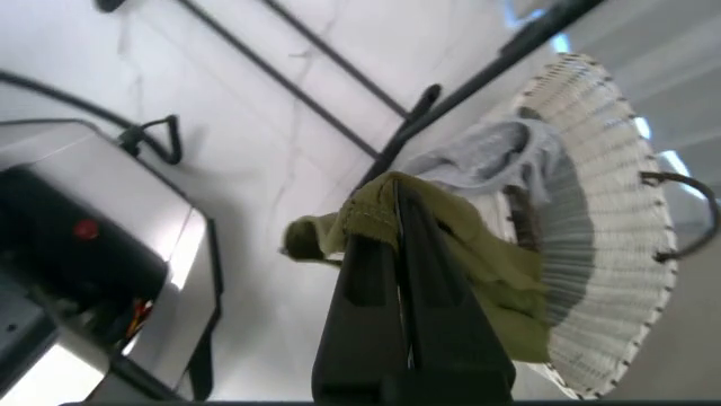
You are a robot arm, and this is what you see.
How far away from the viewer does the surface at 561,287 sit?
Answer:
0.72 meters.
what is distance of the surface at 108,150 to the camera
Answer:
0.55 meters.
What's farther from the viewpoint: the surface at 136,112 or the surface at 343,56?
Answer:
The surface at 343,56.
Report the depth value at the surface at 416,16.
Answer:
1.03 meters.
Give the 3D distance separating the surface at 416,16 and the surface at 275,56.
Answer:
0.43 meters.
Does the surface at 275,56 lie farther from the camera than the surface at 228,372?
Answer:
Yes.
